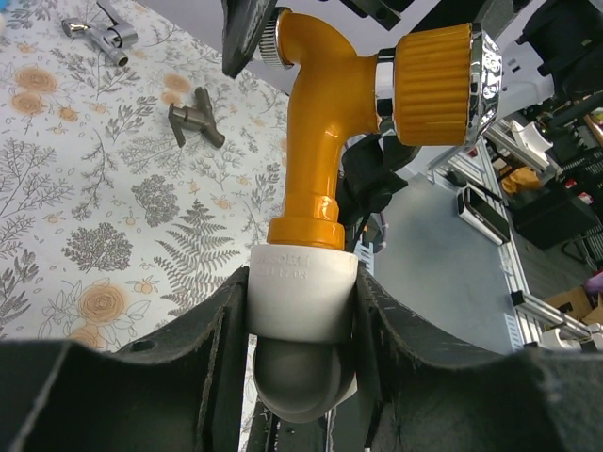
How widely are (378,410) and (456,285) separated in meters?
0.67

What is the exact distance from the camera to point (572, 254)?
3437 mm

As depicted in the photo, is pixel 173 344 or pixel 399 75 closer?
pixel 173 344

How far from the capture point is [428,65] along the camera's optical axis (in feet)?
0.36

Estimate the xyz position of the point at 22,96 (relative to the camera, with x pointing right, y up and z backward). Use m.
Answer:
(-0.323, 0.148, -0.413)

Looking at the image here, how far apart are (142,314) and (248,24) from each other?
32.9 centimetres

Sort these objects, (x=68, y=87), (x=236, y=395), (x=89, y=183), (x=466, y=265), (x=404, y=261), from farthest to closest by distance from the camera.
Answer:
(x=466, y=265)
(x=404, y=261)
(x=68, y=87)
(x=89, y=183)
(x=236, y=395)

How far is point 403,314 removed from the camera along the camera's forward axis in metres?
0.10

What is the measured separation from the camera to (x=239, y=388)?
103 mm

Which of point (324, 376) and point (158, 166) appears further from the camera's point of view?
point (158, 166)

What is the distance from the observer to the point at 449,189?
2.877 feet

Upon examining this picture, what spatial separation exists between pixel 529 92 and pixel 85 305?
0.50 metres

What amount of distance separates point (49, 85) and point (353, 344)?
50.3 centimetres

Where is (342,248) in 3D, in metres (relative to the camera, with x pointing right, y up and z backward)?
(0.012, -0.007, -0.128)

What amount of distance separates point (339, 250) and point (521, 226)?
3.41 metres

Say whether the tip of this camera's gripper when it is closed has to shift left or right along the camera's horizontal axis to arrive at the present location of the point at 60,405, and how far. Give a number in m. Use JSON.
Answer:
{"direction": "left", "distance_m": 0.020}

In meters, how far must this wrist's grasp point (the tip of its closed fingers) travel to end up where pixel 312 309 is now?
0.04

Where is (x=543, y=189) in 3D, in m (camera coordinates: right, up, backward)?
(2.030, 0.321, -3.147)

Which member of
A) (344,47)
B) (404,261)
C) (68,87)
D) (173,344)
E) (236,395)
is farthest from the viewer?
(404,261)

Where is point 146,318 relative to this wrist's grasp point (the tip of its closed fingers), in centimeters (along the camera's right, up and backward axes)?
(-15.9, -7.2, -21.9)

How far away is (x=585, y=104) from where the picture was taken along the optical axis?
1.15 metres

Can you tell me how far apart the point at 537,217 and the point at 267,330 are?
339.0cm

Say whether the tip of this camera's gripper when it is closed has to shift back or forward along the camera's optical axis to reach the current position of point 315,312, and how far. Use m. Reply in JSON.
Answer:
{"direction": "back", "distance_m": 0.038}

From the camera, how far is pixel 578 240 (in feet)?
11.25

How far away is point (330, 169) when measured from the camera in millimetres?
129

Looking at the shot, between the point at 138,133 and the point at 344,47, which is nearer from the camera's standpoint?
the point at 344,47

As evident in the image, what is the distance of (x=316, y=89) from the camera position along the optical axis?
0.13m
